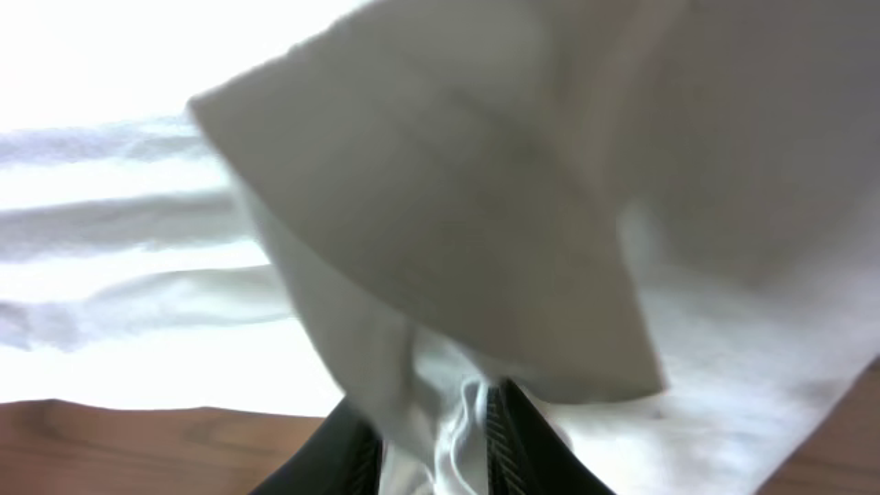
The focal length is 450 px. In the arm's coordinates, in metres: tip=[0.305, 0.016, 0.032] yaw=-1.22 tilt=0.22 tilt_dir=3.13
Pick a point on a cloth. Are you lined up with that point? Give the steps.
Cloth: at (689, 103)
Where the gripper would land: (448, 283)
Error right in the picture ≈ 0.052 m
Error up in the picture ≈ 0.051 m
Picture right, in the arm's axes = (cos(yaw), sin(yaw)) = (cos(-1.22), sin(-1.22)) = (0.344, -0.939)
Picture up, in the arm's axes = (-sin(yaw), cos(yaw)) = (0.939, 0.344)
Move = error right × picture right + error up × picture up = 0.052 × (0.344, -0.939) + 0.051 × (0.939, 0.344) = (0.066, -0.031) m
Target = tip + move = (0.305, 0.016) + (0.066, -0.031) = (0.371, -0.015) m
Distance to move = √(0.066² + (-0.031)²) = 0.073 m
Lined up (within 0.02 m)? 0.073 ≥ 0.02, so no
